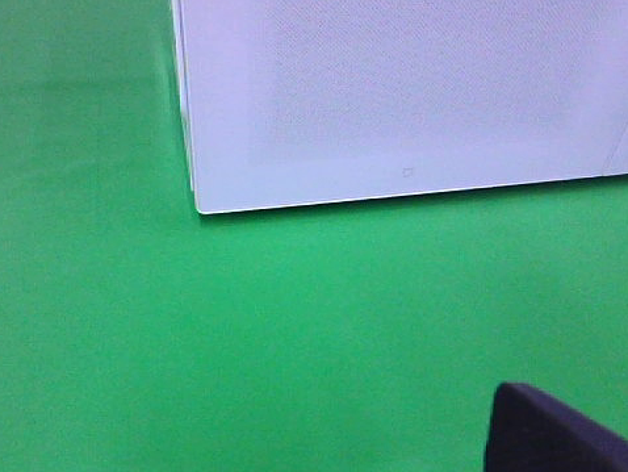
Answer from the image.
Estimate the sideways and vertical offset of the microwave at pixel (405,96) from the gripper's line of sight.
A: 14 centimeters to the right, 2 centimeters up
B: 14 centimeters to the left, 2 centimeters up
A: 14 centimeters to the right, 2 centimeters up

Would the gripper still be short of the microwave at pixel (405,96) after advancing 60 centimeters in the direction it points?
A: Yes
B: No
B: No

